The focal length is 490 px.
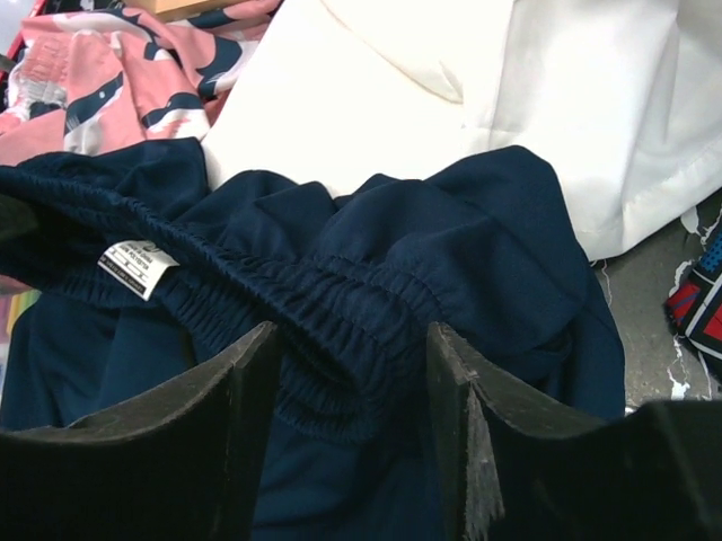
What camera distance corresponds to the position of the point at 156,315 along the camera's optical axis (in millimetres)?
276

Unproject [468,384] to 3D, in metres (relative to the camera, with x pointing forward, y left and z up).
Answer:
(0.089, -0.020, -0.021)

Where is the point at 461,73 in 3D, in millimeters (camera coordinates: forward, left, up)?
(237, -49, 96)

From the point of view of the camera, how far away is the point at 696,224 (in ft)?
0.84

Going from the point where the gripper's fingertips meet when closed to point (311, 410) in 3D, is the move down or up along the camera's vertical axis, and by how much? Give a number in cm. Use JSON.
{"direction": "down", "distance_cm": 3.9}

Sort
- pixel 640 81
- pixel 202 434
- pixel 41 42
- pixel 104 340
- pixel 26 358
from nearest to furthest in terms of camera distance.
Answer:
pixel 202 434
pixel 640 81
pixel 104 340
pixel 26 358
pixel 41 42

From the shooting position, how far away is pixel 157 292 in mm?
222

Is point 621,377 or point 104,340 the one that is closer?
point 621,377

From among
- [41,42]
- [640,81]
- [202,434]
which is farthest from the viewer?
[41,42]

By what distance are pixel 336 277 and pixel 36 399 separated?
0.25m

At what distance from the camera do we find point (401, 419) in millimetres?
245

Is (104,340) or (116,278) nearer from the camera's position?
(116,278)

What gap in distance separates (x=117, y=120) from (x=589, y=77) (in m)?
0.31

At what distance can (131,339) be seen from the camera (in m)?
0.28

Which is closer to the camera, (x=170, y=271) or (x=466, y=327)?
(x=466, y=327)

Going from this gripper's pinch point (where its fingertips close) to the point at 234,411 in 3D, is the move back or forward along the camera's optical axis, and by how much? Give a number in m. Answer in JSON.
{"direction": "back", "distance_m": 0.054}

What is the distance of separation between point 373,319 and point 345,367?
0.064 ft

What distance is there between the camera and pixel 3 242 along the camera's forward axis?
0.23 meters

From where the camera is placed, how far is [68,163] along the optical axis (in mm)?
262

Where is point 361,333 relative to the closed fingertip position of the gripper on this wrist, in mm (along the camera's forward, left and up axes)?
(22, -3, -3)

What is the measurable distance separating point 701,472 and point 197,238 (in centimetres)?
19.1

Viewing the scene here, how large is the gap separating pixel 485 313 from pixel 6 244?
0.812ft

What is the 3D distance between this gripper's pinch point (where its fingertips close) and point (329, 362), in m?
0.04

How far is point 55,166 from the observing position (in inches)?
10.16

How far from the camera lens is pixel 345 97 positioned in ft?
0.91

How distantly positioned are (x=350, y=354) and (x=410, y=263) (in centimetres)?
3.9

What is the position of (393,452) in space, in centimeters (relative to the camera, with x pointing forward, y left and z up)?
(25.3, -1.7, -9.5)
